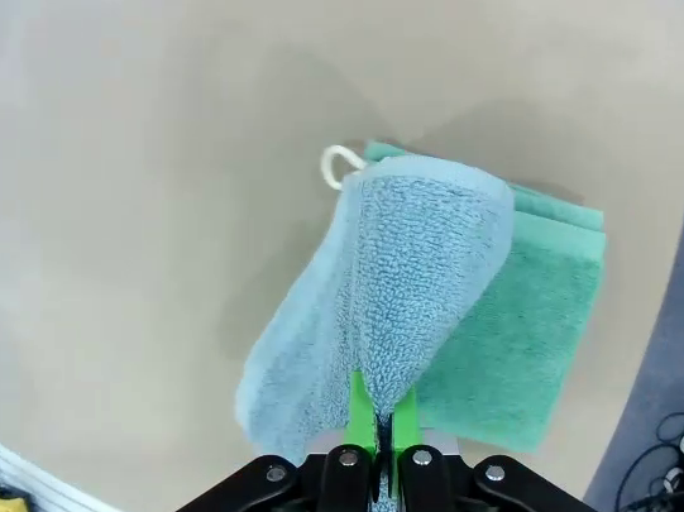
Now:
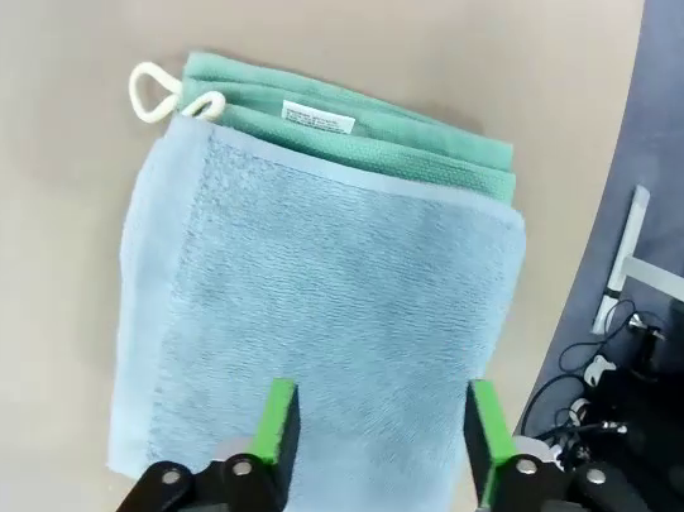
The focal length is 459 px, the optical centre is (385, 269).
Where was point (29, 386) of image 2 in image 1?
[207, 385]
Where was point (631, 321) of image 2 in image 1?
out of view
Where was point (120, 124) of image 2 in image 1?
[314, 188]
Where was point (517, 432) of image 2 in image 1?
[612, 501]
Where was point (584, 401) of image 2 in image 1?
[679, 470]
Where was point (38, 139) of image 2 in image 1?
[244, 193]
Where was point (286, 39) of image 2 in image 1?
[438, 134]
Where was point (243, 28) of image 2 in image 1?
[407, 124]
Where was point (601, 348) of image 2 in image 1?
out of view
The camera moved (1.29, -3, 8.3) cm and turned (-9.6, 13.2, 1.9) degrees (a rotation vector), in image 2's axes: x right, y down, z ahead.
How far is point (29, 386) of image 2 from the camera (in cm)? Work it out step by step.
Same point in image 1: (207, 385)
Lens distortion: too large to triangulate
Estimated depth ≈ 21.7 cm
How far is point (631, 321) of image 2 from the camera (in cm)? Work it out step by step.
Same point in image 1: out of view, so can't triangulate
Estimated depth ≈ 140.5 cm
